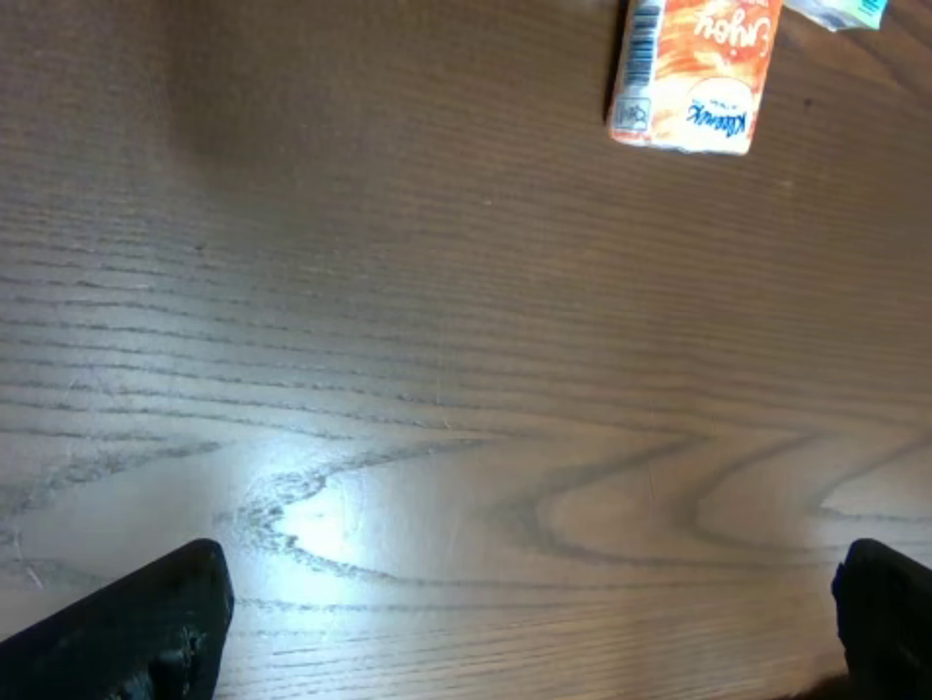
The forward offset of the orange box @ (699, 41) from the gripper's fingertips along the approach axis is 17.5 cm.
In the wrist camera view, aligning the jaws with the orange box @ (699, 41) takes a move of 6.1 cm to the right and 7.3 cm up.
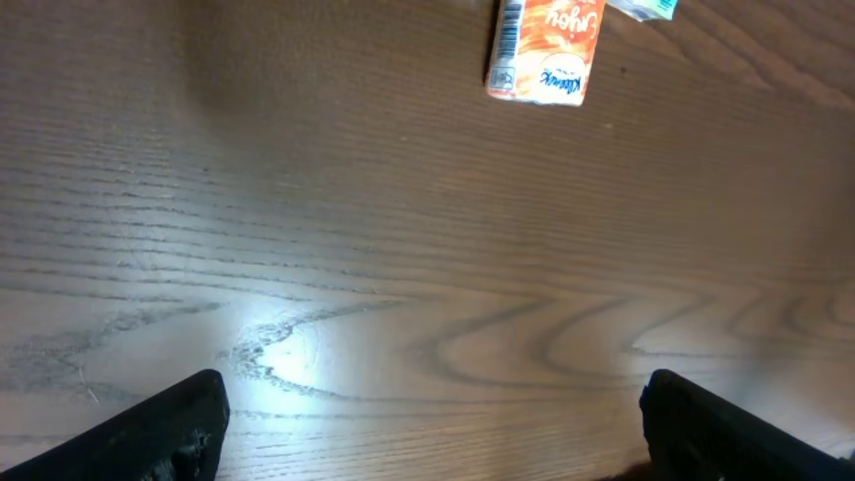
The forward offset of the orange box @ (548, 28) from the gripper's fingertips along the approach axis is 17.5 cm.
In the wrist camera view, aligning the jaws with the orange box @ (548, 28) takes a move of 6.1 cm to the right and 7.3 cm up.
